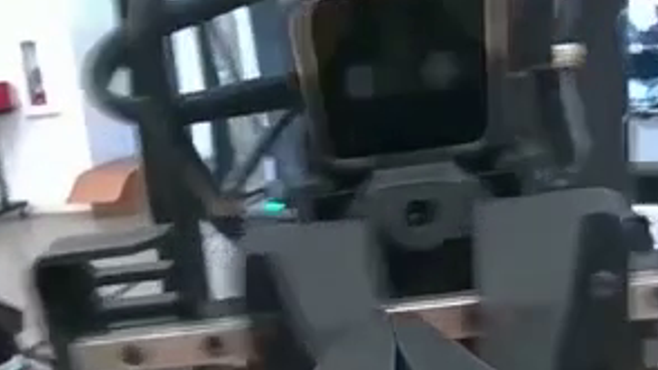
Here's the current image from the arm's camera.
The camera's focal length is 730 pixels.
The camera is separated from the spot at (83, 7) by 543 centimeters.
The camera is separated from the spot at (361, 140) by 18 centimeters.
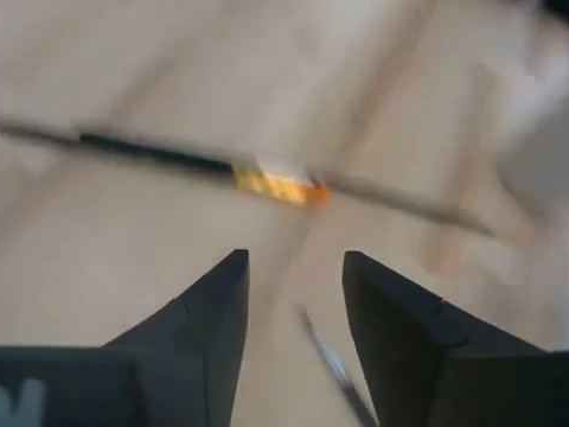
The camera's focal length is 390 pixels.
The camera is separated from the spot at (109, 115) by 21 centimeters.
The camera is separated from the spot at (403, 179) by 26 centimeters.
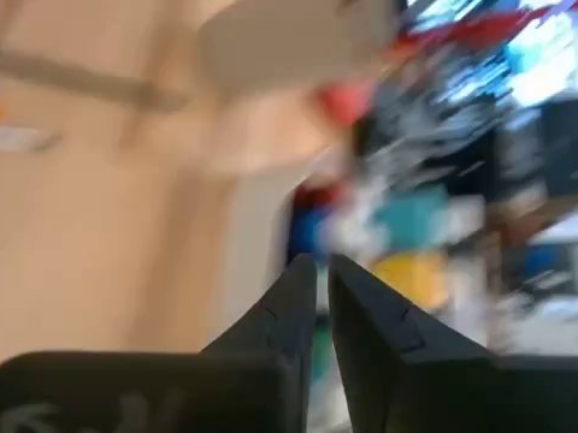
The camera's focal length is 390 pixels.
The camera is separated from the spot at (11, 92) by 18 centimeters.
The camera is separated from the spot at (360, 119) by 54 centimeters.
